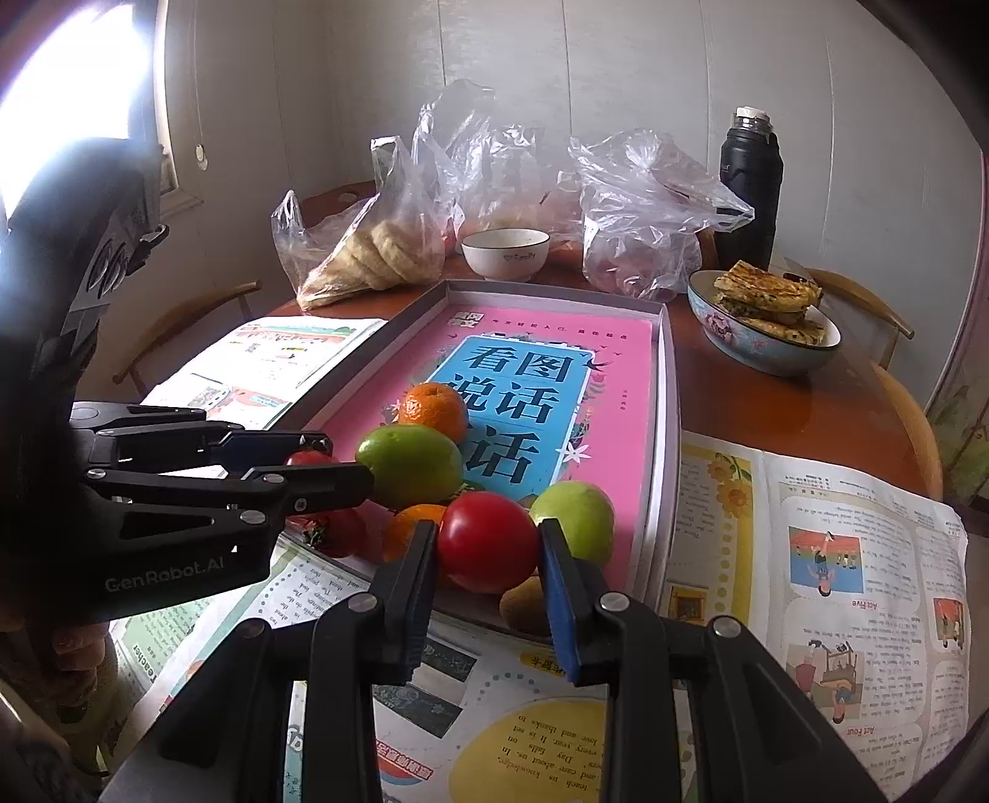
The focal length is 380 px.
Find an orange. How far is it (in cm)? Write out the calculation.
Location: (434, 405)
Endpoints: (404, 398), (467, 419)
Size in pixels = sqrt((467 - 404)^2 + (419 - 398)^2) = 66 px
Real size ≈ 3.8 cm
Distance = focal length * real size / size in pixels = 380 * 3.8 / 66 = 21.9 cm
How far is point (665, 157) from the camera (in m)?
0.336
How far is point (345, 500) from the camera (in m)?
0.141
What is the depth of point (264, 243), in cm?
95.7
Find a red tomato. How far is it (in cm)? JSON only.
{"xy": [489, 539], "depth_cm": 10.3}
